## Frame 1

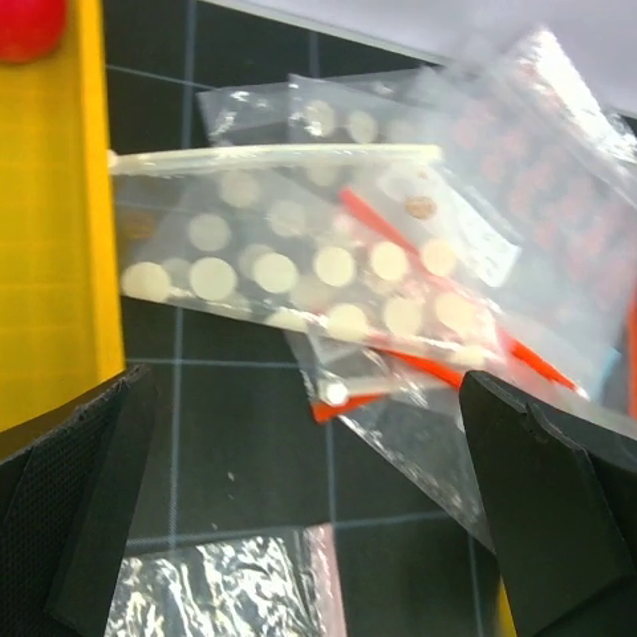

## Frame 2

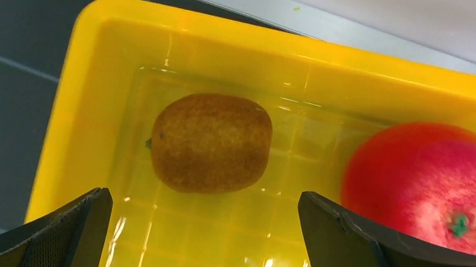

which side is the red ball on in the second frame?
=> Right
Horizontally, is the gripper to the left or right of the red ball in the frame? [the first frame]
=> Right
